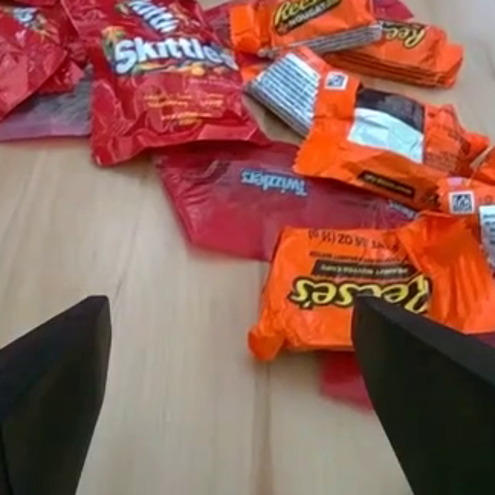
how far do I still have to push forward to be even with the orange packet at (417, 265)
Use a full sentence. Looking down the gripper's axis, the fingertips are behind the orange packet at (417, 265) by 5.0 cm.
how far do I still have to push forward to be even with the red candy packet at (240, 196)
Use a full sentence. Looking down the gripper's axis, the fingertips are behind the red candy packet at (240, 196) by 8.5 cm.
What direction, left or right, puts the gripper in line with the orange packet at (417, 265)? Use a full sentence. Compared with the jaws, the orange packet at (417, 265) is off to the right.
